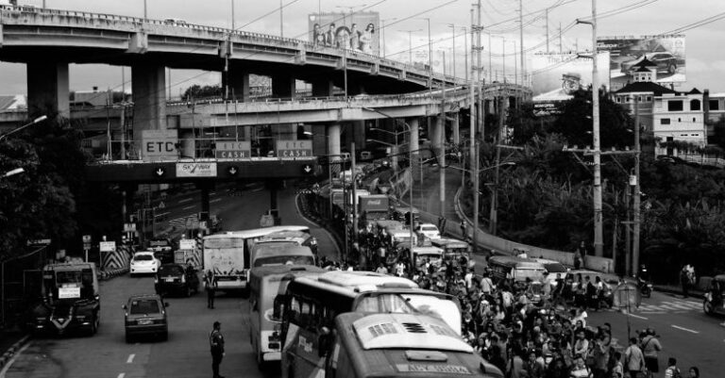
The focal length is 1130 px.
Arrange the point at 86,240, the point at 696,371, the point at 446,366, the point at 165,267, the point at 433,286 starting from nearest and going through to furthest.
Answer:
the point at 446,366
the point at 696,371
the point at 433,286
the point at 165,267
the point at 86,240

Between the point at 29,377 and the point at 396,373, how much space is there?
2022cm

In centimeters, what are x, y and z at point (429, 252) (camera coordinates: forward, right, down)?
(5216, 307, 292)

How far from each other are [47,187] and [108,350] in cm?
1647

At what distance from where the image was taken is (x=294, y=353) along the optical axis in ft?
68.2

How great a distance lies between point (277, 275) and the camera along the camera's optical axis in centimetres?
2866

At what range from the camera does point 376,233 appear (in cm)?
7206

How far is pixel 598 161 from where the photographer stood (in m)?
62.8

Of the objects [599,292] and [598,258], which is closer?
[599,292]

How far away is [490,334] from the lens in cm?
2402

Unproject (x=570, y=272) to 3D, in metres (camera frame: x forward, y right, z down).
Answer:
(41.91, 7.71, 3.11)

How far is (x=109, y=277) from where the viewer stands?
6375 centimetres

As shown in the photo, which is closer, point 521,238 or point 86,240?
point 86,240

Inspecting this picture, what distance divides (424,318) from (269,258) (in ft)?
91.8

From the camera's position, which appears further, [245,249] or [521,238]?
[521,238]

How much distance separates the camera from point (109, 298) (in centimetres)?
5181

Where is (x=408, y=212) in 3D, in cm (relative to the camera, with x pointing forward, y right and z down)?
(7931, 321, 165)

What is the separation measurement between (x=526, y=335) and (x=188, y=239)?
46.8 m

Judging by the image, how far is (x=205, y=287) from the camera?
167ft

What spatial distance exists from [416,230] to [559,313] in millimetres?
40007

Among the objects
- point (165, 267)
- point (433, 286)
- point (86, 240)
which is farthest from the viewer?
point (86, 240)

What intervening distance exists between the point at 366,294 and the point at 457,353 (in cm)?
559

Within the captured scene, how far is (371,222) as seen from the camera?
7694 cm
